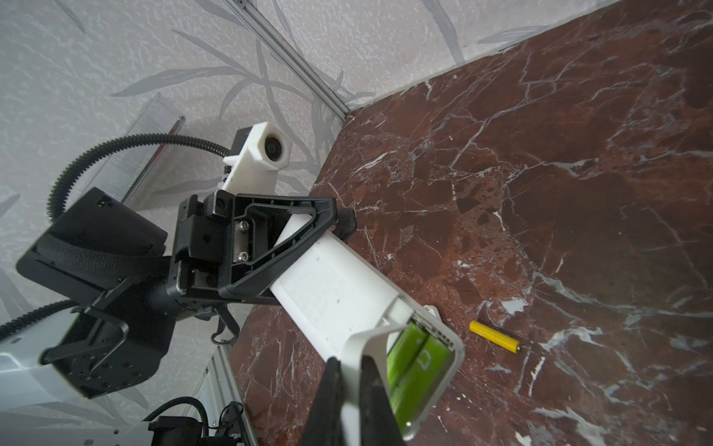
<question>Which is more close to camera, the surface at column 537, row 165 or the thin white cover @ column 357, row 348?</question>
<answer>thin white cover @ column 357, row 348</answer>
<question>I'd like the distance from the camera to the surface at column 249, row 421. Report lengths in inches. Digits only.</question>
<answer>17.8</answer>
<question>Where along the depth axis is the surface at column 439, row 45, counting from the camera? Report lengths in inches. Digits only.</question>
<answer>19.3</answer>
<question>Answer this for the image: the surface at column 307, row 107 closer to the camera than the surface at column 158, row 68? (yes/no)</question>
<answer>no</answer>
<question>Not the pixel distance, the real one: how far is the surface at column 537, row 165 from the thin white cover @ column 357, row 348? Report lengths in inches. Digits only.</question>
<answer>12.1</answer>
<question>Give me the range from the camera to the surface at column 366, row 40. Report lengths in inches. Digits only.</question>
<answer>22.0</answer>
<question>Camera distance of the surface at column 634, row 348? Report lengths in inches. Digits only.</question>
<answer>7.1</answer>
